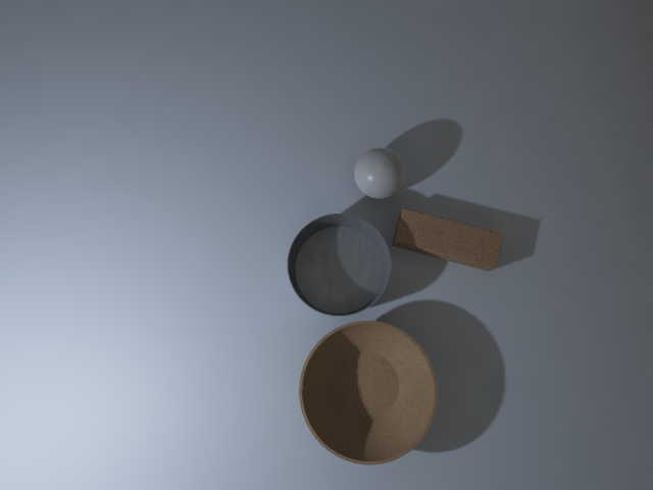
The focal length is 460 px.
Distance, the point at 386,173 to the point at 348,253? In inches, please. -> 5
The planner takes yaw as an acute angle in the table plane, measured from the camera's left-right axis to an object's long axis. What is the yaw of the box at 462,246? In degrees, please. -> 15
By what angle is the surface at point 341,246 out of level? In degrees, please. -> 0
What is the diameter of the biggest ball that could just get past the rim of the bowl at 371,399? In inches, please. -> 6
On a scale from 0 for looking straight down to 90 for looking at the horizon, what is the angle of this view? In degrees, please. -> 11
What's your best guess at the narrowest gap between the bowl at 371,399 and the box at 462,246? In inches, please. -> 4
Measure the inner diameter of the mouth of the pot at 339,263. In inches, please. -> 5
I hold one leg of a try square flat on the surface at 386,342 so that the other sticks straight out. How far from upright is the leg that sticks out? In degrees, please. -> 52
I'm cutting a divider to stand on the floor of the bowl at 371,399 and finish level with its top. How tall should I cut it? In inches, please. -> 2
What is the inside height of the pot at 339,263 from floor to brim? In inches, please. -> 2
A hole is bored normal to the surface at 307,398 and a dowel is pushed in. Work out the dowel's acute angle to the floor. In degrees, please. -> 25
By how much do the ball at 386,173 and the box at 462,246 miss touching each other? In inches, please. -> 1
